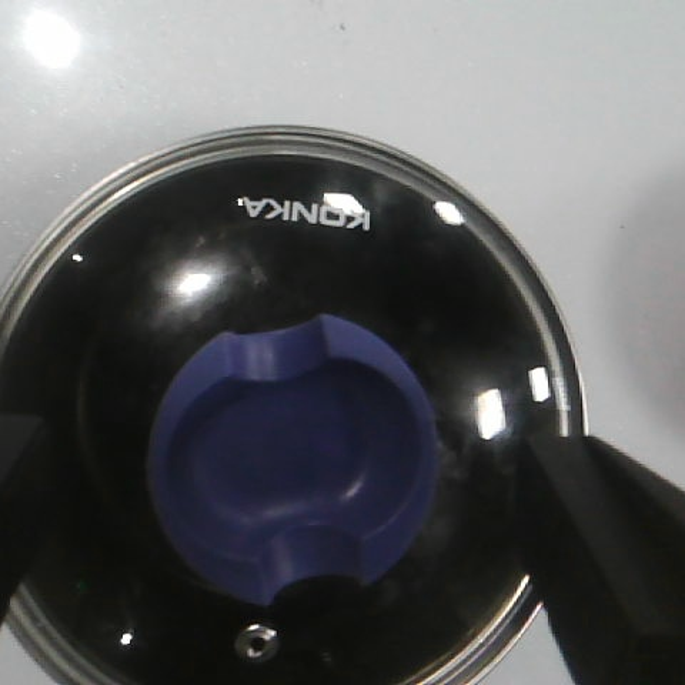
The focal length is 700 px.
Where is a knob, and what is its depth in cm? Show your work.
Position in the image: (286, 471)
Opposite edges: (149, 485), (437, 435)
Size in the image = sqrt((437 - 149)^2 + (485 - 435)^2) = 292 px
True size ≈ 6.0 cm
Distance from the camera = focal length * true size / size in the image = 700 * 6.0 / 292 = 14.4 cm
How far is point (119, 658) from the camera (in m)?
0.187
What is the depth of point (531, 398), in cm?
19.4
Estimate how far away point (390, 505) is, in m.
0.147
